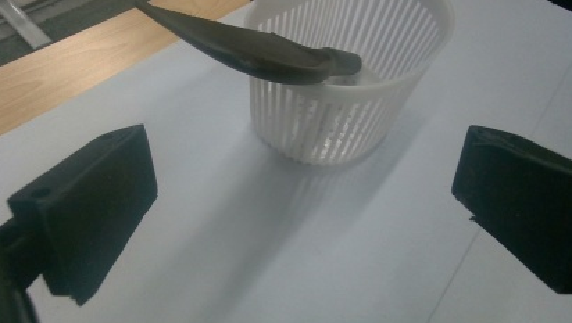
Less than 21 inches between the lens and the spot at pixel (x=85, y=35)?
Yes
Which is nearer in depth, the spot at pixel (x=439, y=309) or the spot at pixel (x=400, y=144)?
The spot at pixel (x=439, y=309)
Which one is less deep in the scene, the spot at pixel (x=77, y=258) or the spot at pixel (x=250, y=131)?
The spot at pixel (x=77, y=258)
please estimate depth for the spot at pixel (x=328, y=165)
9.1 inches
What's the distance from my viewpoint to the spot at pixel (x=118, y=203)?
2.7 inches
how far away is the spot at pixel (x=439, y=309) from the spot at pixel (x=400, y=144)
4.8 inches
